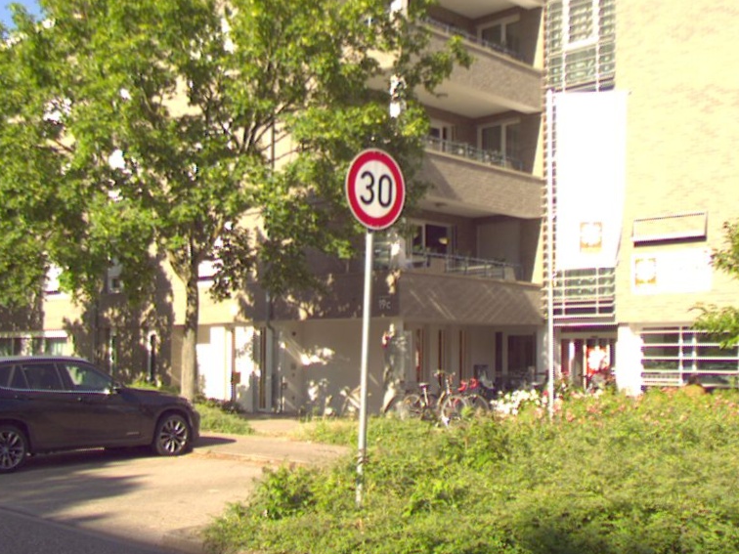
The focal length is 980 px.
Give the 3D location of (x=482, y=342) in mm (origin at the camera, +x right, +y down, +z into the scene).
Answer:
(3249, 1876, 28715)

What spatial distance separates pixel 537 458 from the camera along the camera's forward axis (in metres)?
8.17

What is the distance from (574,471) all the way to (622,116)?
11610 millimetres

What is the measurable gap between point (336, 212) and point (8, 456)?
975 centimetres

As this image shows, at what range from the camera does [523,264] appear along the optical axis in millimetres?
27524

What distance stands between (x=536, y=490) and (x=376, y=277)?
16.0 metres

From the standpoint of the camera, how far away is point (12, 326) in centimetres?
3517

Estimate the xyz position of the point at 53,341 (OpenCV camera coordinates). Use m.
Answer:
(-11.09, 2.19, 33.27)

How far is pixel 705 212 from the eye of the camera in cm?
2424

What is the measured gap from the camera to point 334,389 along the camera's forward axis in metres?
25.5

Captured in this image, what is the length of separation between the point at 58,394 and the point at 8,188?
486cm

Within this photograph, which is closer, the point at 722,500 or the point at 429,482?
the point at 722,500

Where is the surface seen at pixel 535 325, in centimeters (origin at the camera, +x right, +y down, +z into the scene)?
(442, 131, 2669)

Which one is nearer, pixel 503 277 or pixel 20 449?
pixel 20 449

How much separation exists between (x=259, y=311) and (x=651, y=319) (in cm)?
995

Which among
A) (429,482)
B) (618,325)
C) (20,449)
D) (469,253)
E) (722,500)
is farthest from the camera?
(469,253)

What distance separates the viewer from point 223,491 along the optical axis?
1111cm

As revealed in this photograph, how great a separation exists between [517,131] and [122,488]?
62.9 ft

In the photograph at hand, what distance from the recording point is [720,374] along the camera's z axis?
943 inches

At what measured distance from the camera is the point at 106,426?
1366 cm

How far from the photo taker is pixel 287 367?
25467 millimetres

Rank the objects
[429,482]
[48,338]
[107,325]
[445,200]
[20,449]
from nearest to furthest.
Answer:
[429,482]
[20,449]
[445,200]
[107,325]
[48,338]

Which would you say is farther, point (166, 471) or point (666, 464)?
point (166, 471)
